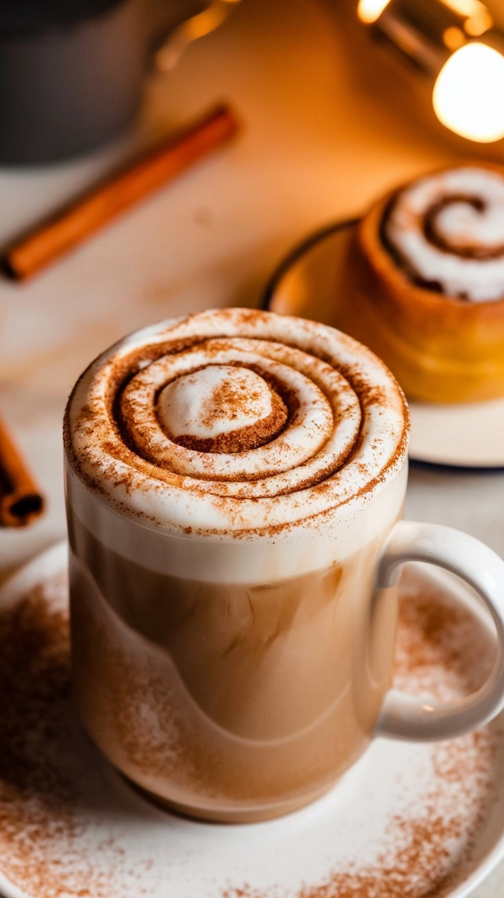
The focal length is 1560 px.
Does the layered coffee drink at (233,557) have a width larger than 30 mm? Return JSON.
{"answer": true}
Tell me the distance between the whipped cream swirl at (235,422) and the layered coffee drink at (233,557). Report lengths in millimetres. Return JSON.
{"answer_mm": 37}
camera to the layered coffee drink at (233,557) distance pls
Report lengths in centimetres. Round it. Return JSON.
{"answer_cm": 36}
